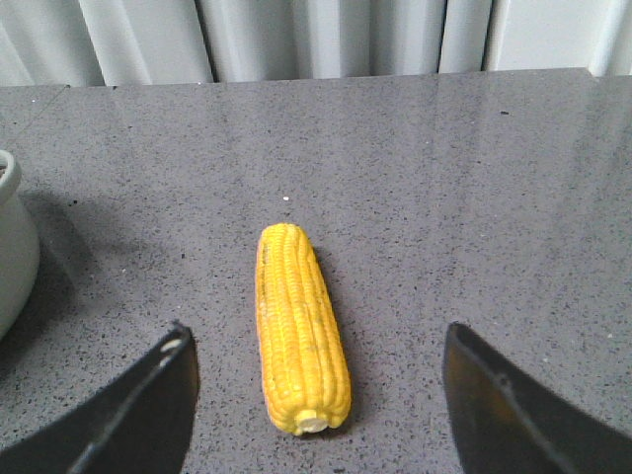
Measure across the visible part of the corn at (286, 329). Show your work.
Real span ≈ 4.7 cm
Edge pixels: (259, 335), (334, 320)
Span in the image = √((334 − 259)² + (335 − 320)²) = 76 px
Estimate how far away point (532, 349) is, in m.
0.320
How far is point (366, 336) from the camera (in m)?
0.336
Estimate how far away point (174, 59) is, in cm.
63.6
